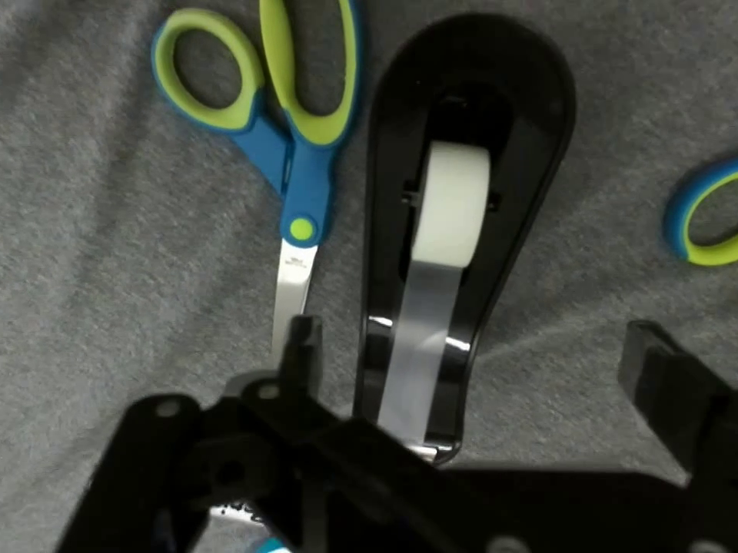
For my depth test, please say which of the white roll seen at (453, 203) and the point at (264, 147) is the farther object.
The farther one is the point at (264, 147).

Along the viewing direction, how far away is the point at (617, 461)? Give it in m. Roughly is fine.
I'd say 0.30 metres.

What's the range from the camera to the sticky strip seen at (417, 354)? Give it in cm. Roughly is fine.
Somewhere near 21 centimetres.

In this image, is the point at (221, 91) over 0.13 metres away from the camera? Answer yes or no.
yes

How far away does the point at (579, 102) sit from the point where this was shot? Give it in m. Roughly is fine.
I'd say 0.23 metres.

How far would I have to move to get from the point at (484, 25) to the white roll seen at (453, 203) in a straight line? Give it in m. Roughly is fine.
Approximately 0.05 metres.

